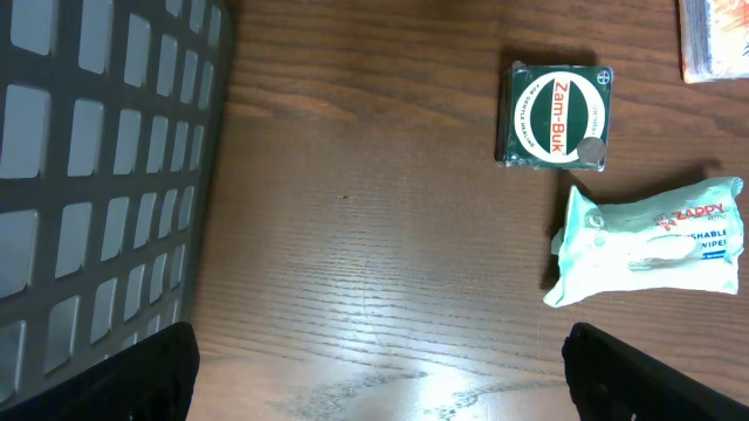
how much left or right till im lined up with the wipes pack at pixel (650,239)
Answer: right 163 mm
Needed: the hand-frame displacement taking the fingertips to the green tin at pixel (552,116).
Answer: right 108 mm, up 22 mm, forward 164 mm
How far forward of the tool tip is the wipes pack at pixel (650,239), along the tool axis?
Answer: approximately 123 mm
